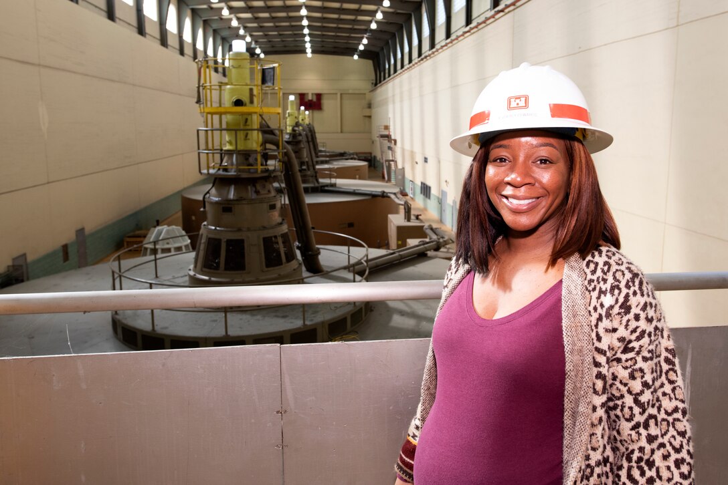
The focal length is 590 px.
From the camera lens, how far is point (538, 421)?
1.51 meters

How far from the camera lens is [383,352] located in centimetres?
234

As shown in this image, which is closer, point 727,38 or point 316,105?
point 727,38

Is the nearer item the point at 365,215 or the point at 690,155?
the point at 690,155

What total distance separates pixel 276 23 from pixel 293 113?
1009 centimetres

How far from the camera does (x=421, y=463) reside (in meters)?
1.71

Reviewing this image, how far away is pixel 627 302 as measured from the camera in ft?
4.53

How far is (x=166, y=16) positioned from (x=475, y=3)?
12807 mm

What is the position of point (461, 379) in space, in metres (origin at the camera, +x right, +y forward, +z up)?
(0.26, 1.59, -0.37)

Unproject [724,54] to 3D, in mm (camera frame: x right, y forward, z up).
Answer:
(3761, 6160, 1962)

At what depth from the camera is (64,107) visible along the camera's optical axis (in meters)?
14.5

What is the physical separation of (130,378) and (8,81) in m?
12.1

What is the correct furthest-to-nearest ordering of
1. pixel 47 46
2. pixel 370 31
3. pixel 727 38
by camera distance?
pixel 370 31, pixel 47 46, pixel 727 38

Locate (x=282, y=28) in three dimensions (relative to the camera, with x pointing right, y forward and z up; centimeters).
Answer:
(-503, 3659, 1327)

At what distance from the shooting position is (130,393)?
7.50 ft

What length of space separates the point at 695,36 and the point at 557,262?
6450mm

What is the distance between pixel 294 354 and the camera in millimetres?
2314

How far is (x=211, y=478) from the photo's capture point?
2.37 metres

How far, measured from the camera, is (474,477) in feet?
5.16

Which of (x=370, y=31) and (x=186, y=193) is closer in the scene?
(x=186, y=193)

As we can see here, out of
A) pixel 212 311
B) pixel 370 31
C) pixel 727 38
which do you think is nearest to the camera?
pixel 727 38

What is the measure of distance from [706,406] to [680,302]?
17.2ft

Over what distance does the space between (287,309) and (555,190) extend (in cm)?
723
